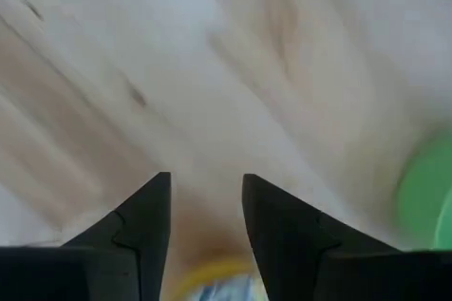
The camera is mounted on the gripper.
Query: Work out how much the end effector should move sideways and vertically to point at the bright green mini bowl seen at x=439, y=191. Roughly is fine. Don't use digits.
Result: Right by fourteen centimetres; down by four centimetres
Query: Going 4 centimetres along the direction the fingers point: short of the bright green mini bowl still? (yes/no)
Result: Yes
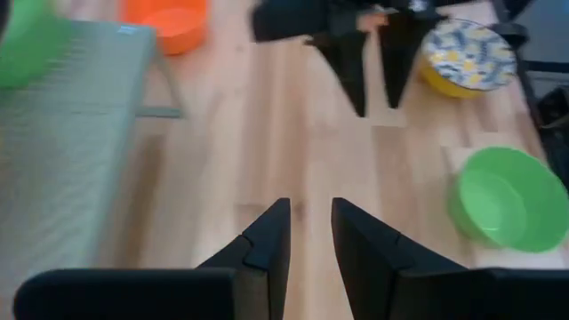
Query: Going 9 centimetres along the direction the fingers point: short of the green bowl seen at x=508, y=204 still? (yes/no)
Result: Yes
